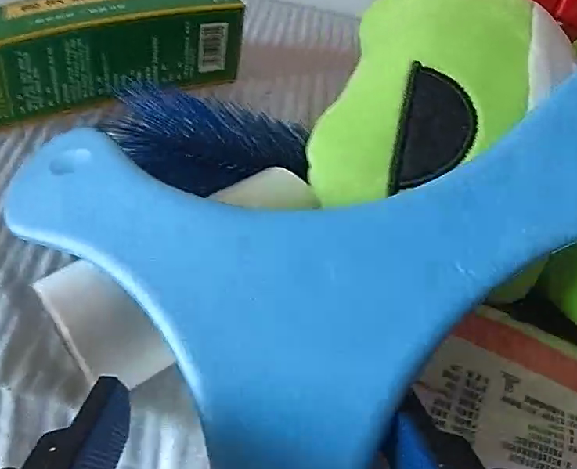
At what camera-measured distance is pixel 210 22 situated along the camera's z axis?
9.52 inches

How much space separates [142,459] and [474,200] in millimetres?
124

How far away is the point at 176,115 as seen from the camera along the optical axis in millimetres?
214

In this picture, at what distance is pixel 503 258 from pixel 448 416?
0.04 m

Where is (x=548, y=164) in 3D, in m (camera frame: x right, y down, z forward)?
(0.078, -0.022, 0.128)

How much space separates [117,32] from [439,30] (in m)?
0.16

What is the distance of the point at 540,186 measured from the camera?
0.411ft

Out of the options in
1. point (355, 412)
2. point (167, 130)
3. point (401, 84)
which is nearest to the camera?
point (355, 412)

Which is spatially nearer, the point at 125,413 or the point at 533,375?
the point at 125,413

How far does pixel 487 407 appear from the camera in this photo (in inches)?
4.81

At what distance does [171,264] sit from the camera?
115 mm

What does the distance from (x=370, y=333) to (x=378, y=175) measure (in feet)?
0.20

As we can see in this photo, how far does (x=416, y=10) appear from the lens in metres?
0.16

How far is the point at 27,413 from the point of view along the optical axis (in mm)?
131

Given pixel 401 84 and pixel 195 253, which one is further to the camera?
pixel 401 84

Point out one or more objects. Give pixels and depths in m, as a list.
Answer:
- green box (102,47): 0.222 m
- white roll (102,313): 0.129 m
- light blue three-armed foam boomerang (313,330): 0.108 m
- blue brush (203,133): 0.210 m
- green frog plush (454,102): 0.147 m

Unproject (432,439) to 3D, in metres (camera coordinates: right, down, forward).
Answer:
(0.031, 0.042, 0.091)

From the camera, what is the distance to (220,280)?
11.3cm
